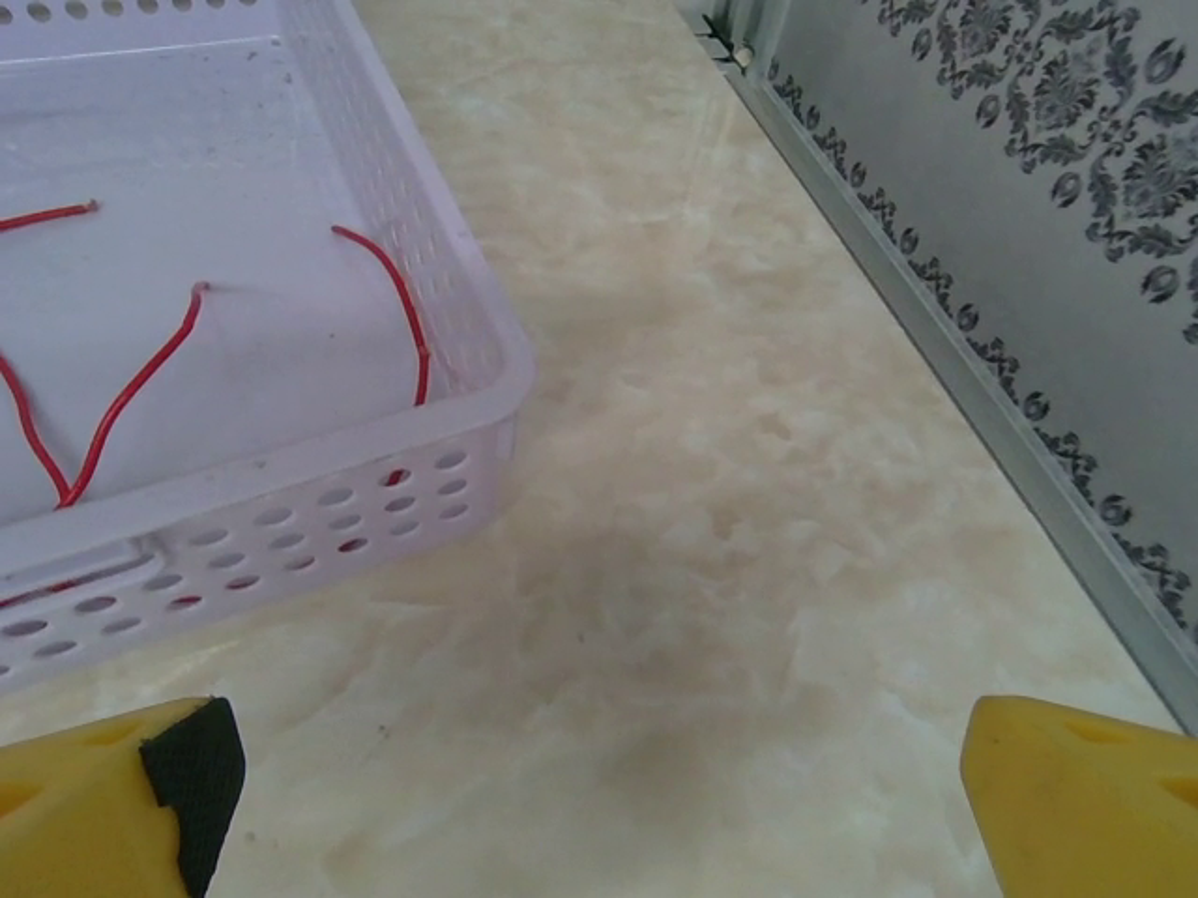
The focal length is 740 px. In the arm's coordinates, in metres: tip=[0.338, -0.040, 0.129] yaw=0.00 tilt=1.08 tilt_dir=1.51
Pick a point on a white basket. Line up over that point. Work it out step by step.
White basket: at (231, 130)
Spot straight below the gripper: (556, 860)
Offset right in the picture ≈ -0.156 m
Offset up in the picture ≈ 0.289 m
Picture right, in the arm's axes = (cos(yaw), sin(yaw)) = (cos(0.00), sin(0.00)) = (1.000, 0.000)
Picture up, in the arm's axes = (-sin(yaw), cos(yaw)) = (0.000, 1.000)
Move = offset right * picture right + offset up * picture up = -0.156 * (1.000, 0.000) + 0.289 * (0.000, 1.000) = (-0.156, 0.289) m
Target = tip + move = (0.338, -0.040) + (-0.156, 0.289) = (0.182, 0.249) m
Distance to move = sqrt((-0.156)^2 + 0.289^2) = 0.328 m
Lined up before the move (within 0.02 m)? 0.328 >= 0.02, so no
